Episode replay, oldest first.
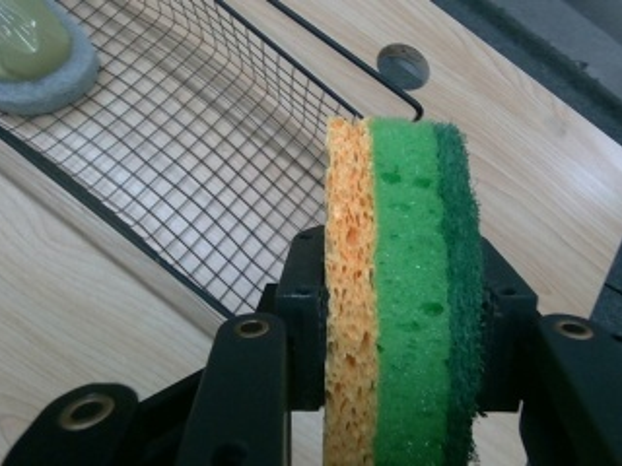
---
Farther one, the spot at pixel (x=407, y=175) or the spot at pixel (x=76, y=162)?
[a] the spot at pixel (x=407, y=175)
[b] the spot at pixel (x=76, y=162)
b
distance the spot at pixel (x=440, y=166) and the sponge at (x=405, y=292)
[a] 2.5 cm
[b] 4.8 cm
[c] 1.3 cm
a
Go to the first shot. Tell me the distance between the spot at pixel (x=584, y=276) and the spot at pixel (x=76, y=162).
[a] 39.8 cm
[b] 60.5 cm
a
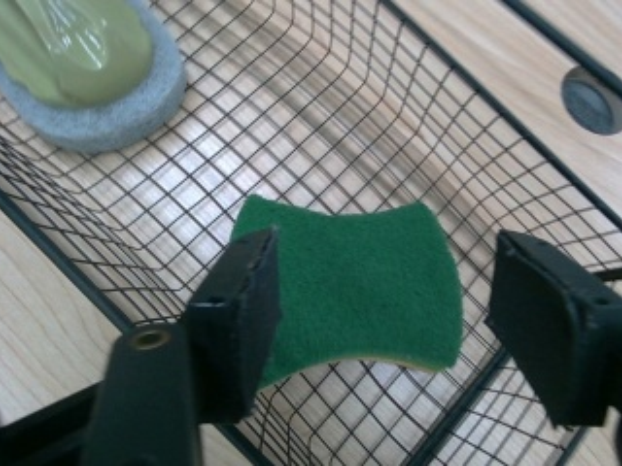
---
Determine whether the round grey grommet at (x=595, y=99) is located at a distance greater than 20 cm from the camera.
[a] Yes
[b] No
a
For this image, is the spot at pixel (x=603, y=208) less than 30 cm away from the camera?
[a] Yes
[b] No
a
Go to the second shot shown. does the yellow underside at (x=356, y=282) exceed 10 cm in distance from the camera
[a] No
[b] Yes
b
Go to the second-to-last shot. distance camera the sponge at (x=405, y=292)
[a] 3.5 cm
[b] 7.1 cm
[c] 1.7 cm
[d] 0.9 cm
b
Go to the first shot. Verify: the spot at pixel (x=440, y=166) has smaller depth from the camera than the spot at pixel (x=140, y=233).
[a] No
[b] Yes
b
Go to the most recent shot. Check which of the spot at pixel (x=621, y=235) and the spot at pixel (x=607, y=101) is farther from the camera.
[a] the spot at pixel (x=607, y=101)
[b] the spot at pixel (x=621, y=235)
a
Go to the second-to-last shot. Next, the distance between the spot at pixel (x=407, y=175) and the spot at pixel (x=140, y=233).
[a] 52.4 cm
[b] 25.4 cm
b
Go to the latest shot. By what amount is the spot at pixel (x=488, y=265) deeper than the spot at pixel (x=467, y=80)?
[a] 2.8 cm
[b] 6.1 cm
b
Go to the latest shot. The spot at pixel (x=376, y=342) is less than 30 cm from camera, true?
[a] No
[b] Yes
b
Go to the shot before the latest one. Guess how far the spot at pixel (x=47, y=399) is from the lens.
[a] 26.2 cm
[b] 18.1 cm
a
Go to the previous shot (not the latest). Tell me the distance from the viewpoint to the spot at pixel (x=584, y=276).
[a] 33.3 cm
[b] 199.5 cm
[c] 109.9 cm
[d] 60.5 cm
a
